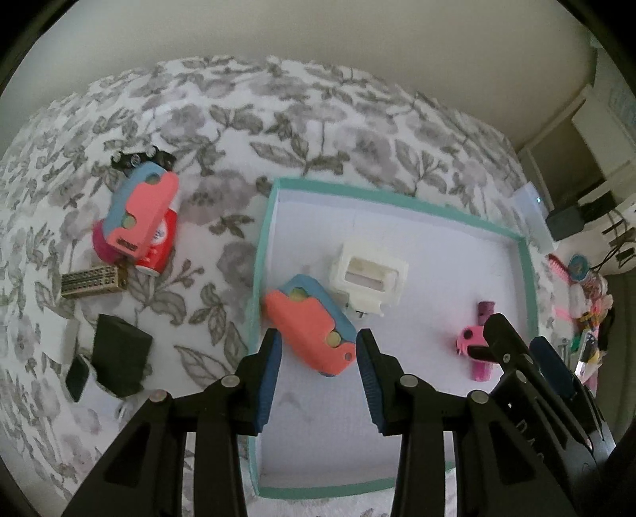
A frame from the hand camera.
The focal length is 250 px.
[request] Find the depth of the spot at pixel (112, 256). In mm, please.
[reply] 141 mm
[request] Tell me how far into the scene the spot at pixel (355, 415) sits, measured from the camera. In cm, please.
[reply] 16 cm
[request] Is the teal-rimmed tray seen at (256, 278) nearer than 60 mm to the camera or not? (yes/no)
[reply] no
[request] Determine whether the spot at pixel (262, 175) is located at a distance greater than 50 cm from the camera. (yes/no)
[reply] no
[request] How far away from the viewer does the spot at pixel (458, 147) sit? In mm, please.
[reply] 275 mm
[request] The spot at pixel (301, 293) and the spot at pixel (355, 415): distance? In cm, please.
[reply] 10 cm
